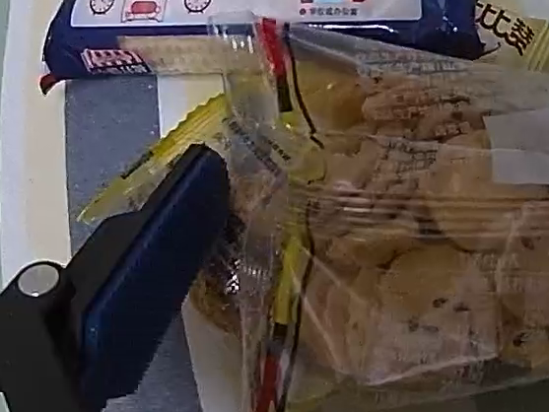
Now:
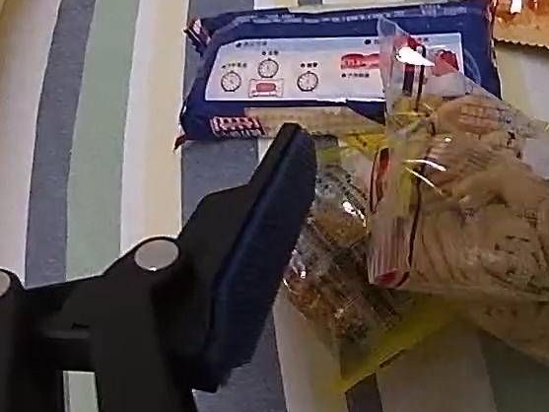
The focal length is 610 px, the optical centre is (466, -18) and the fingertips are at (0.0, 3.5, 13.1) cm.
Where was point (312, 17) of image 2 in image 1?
out of view
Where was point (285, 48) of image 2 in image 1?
out of view
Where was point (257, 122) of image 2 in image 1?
[138, 56]
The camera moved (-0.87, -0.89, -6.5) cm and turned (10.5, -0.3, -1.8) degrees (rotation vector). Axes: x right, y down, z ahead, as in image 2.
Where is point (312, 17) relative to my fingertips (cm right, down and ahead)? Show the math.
Same point in image 1: out of view, so can't triangulate
Depth ≈ 21.6 cm
Right of the camera ≈ -5.6 cm
Down from the camera ≈ 1.3 cm
Offset = (right, down, depth) − fingertips = (-5.6, 1.3, 21.6) − (0.0, 3.5, 13.1) = (-5.6, -2.2, 8.5) cm
Would closing now pinch that exact spot? no
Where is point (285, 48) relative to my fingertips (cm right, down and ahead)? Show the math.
Same point in image 1: out of view, so can't triangulate
Depth ≈ 20.2 cm
Right of the camera ≈ -6.2 cm
Down from the camera ≈ 2.3 cm
Offset = (right, down, depth) − fingertips = (-6.2, 2.3, 20.2) − (0.0, 3.5, 13.1) = (-6.2, -1.2, 7.1) cm
Would closing now pinch that exact spot? no
